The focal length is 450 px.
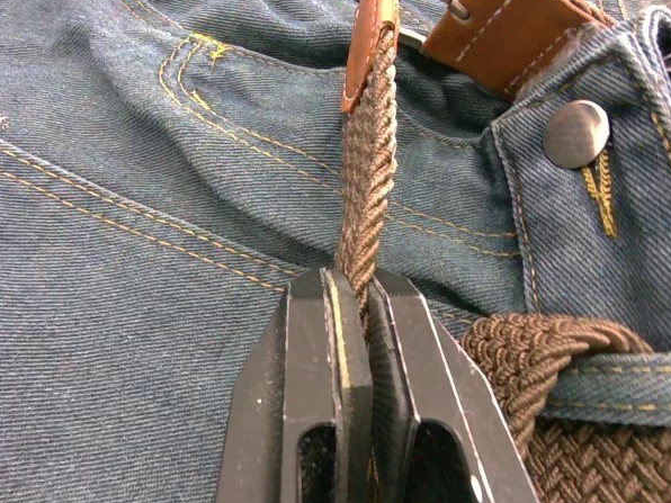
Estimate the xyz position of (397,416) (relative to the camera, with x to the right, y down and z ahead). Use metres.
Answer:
(0.008, 0.023, 0.060)

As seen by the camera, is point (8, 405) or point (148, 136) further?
point (148, 136)

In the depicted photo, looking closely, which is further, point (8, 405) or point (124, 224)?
point (124, 224)

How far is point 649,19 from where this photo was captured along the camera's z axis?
9.6cm

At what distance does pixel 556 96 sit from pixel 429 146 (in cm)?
3.5

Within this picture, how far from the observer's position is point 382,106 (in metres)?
0.09

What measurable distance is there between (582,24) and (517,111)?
28 mm

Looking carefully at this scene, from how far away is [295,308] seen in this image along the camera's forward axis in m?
0.07

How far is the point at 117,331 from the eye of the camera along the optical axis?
106 millimetres

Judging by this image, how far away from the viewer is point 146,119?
0.13 meters

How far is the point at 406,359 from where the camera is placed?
0.210 feet

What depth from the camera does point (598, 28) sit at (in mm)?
108

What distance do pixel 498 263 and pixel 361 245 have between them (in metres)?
0.04

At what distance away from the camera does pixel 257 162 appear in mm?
124

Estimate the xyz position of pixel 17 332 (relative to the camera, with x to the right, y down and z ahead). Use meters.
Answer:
(-0.076, 0.019, 0.105)

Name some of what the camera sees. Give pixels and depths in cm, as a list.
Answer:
- belt (366, 176): 8.6 cm

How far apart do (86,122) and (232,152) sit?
0.05 metres
